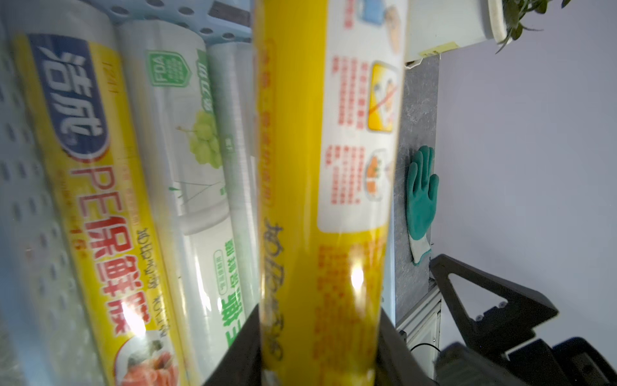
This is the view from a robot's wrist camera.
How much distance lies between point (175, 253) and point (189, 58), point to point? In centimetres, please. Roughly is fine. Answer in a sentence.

The 3D distance between point (175, 253) and point (189, 58) comes to 12 cm.

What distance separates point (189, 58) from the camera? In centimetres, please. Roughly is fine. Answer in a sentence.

The camera sees point (189, 58) at a depth of 14 cm.

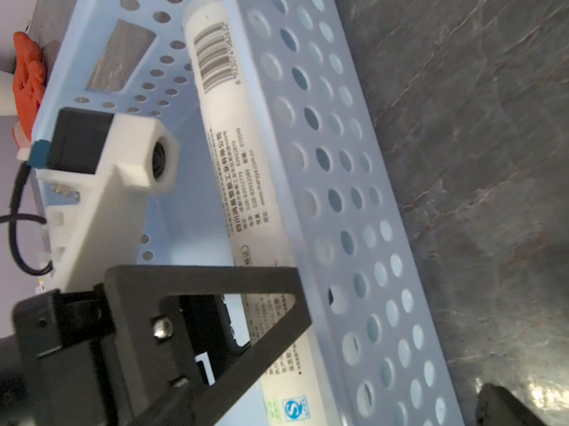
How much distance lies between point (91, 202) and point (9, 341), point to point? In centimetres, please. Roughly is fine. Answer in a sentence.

The 3D distance between point (91, 202) and point (9, 341) comes to 6 cm.

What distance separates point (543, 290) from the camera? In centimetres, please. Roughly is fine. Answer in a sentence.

The camera sees point (543, 290) at a depth of 11 cm.

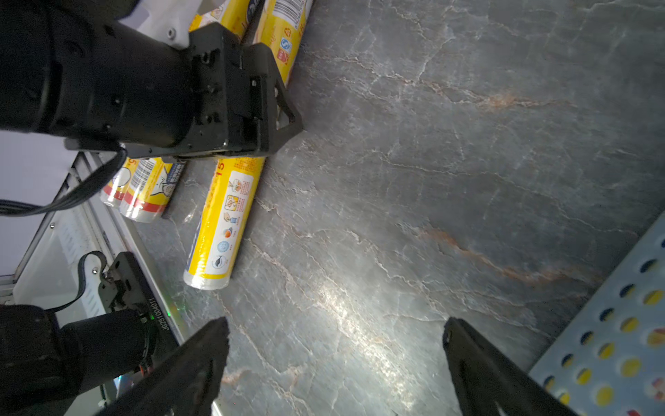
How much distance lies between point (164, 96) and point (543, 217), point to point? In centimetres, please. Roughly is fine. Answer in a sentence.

The 3D distance between point (164, 96) and point (543, 217) comes to 23 cm.

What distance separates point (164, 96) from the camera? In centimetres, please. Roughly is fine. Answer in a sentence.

The camera sees point (164, 96) at a depth of 12 cm.

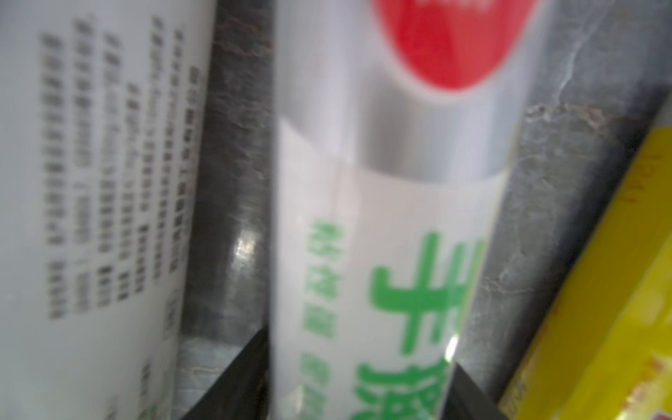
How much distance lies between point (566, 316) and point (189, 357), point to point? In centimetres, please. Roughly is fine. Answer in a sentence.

The 3D distance between point (566, 316) and point (189, 357) comes to 15 cm.

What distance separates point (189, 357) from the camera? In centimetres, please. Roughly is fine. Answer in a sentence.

The camera sees point (189, 357) at a depth of 10 cm.

